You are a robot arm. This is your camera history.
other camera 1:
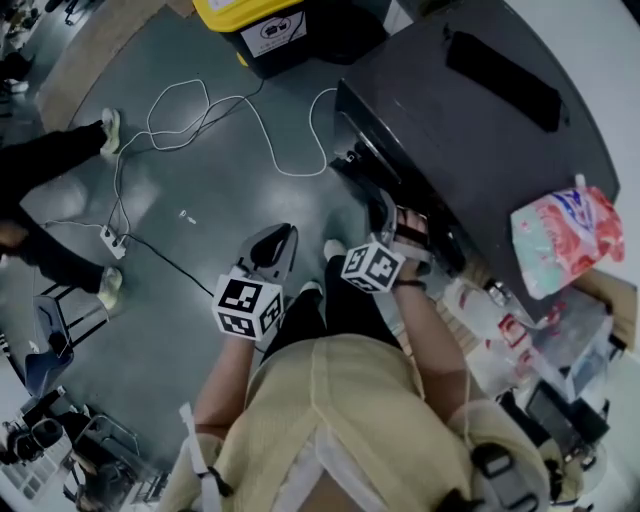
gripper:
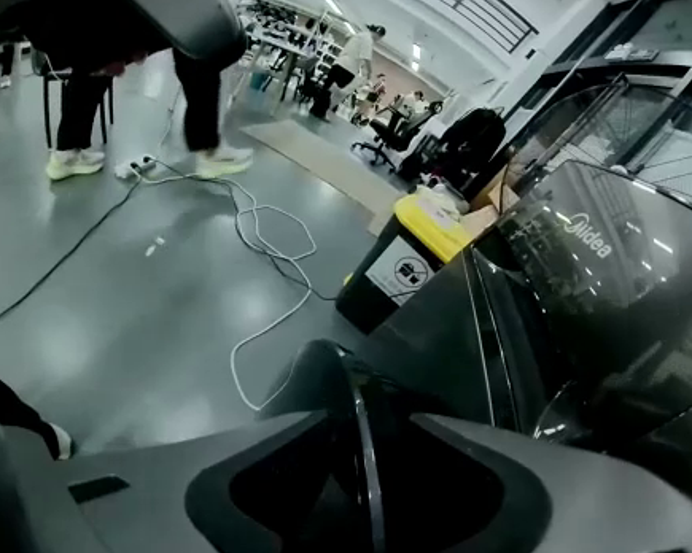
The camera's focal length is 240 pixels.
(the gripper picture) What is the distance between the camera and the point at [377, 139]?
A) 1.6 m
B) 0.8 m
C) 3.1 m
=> C
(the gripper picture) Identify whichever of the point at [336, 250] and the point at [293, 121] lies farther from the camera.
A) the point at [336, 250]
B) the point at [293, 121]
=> B
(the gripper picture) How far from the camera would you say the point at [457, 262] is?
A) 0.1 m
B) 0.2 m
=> B
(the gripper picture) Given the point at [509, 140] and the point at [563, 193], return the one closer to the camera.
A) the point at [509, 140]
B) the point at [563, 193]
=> B
